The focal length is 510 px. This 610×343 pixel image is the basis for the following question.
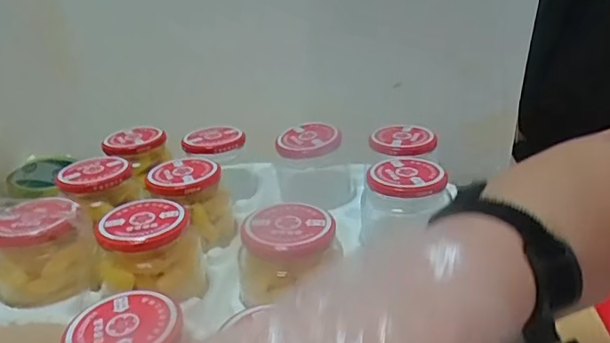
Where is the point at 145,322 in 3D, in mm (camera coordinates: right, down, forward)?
(-99, 93, 318)

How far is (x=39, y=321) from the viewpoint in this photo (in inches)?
15.55

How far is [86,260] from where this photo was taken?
0.417m

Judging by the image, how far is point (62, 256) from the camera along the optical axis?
16.28 inches

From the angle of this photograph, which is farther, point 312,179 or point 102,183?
point 312,179

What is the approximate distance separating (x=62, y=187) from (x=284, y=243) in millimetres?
248

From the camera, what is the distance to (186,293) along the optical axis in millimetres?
416

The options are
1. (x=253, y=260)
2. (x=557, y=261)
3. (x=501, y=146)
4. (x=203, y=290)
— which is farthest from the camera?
(x=501, y=146)

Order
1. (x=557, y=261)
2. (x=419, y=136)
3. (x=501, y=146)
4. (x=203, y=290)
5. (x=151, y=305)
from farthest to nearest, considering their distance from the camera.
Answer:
(x=501, y=146) → (x=419, y=136) → (x=203, y=290) → (x=151, y=305) → (x=557, y=261)

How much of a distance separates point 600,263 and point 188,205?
13.15 inches

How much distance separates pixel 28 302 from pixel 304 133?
30.2 cm

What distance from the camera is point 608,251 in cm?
29.2

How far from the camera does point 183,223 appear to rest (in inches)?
15.85

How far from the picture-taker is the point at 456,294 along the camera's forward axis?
0.636 feet

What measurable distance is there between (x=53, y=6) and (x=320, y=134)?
41.0 centimetres

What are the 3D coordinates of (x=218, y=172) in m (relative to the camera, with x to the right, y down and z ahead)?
(-0.083, 0.001, 0.493)

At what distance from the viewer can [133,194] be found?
0.531 m

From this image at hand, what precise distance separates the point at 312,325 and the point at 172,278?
0.247 meters

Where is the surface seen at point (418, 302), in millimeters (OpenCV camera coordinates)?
(42, 49, 192)

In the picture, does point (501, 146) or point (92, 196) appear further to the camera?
point (501, 146)

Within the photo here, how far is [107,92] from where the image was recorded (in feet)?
2.536

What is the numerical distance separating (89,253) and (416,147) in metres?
0.325

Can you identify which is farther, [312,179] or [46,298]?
[312,179]
